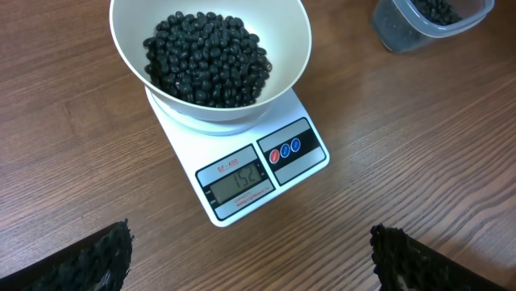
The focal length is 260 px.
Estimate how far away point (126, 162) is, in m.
0.268
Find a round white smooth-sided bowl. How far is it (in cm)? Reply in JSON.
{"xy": [275, 18], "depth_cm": 27.7}
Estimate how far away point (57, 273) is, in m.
0.062
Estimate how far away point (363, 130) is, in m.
0.341
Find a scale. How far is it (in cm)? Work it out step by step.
Location: (247, 157)
Opposite edges: (180, 160), (296, 97)
Apparent span = √((296 - 180)² + (160 - 97)²) = 132 px
True span ≈ 14.8 cm
Distance from the camera = focal length × true span / apparent span = 260 × 14.8 / 132 = 29.2 cm
